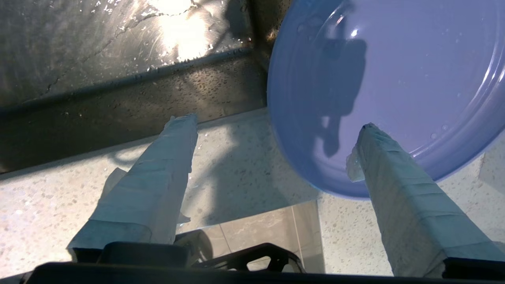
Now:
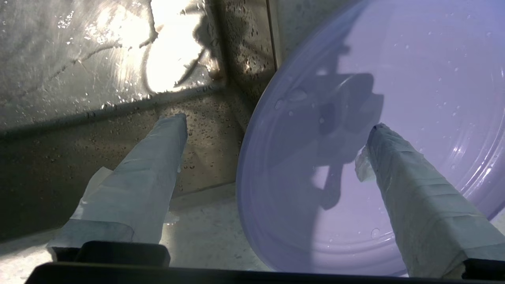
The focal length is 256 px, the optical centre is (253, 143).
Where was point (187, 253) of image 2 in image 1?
[226, 165]
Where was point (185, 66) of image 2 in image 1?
[218, 31]
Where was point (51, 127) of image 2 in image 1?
[106, 88]
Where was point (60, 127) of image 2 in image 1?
[114, 88]
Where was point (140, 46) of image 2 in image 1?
[181, 13]
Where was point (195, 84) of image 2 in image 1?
[227, 48]
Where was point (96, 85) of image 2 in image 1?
[143, 50]
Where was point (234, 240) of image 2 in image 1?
[264, 156]
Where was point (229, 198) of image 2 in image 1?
[260, 117]
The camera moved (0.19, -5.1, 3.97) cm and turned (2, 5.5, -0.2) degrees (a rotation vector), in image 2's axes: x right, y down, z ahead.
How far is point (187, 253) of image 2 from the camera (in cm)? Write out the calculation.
Same point in image 1: (226, 165)
Lens distortion: small
Without the rotation = (226, 165) rotated by (-2, -5.5, 0.2) degrees = (201, 174)
Shift in y = 174 − 253 = -79 px
Pixels from centre = 174 − 143 = 31 px
Depth = (focal length × move down − pixels from centre × move ahead) ÷ shift = (256 × (-5.1) − 31 × 3.97) ÷ (-79) = (-1305.6 − 123.07) ÷ (-79) = -1428.67 ÷ (-79) = 18.1 cm
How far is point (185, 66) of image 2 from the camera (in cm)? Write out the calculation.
Same point in image 1: (218, 31)
Lens distortion: small
Without the rotation = (218, 31) rotated by (-2, -5.5, 0.2) degrees = (194, 39)
Shift in y = 39 − 66 = -27 px
Pixels from centre = 39 − 143 = -104 px
Depth = (focal length × move down − pixels from centre × move ahead) ÷ shift = (256 × (-5.1) − (-104) × 3.97) ÷ (-27) = (-1305.6 − (-412.88)) ÷ (-27) = -892.72 ÷ (-27) = 33.1 cm
